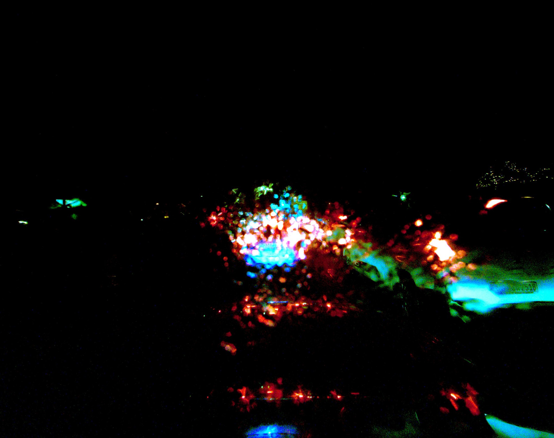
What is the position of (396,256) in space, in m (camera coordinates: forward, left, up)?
(3.43, -1.97, -0.60)

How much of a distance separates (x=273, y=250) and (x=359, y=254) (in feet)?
7.18

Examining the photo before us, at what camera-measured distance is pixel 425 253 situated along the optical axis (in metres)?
2.75

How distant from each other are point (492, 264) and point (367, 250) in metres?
2.18

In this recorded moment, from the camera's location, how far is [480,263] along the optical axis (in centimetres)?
252

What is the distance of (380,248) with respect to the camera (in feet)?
13.0

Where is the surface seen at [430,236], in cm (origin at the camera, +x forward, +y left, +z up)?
(275, -203, -23)

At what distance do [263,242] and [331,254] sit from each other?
193 inches

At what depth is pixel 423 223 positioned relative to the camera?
9.47 ft

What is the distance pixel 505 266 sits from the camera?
8.22ft

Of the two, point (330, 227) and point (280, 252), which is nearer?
point (280, 252)

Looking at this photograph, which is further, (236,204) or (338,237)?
(236,204)

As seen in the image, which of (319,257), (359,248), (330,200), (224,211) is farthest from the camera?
(224,211)

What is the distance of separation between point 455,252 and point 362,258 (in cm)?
233

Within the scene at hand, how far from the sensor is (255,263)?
18.7ft

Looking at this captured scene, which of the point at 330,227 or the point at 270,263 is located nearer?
the point at 270,263

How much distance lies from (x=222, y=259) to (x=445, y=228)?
752 centimetres

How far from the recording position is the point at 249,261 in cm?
574

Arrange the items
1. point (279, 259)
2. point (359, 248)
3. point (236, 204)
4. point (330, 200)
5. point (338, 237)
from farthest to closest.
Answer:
point (330, 200), point (236, 204), point (338, 237), point (279, 259), point (359, 248)

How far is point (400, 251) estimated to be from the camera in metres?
3.27

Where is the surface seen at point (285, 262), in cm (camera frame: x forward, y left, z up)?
(571, -24, -115)

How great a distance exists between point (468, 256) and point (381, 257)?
146cm

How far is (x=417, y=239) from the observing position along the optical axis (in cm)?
294
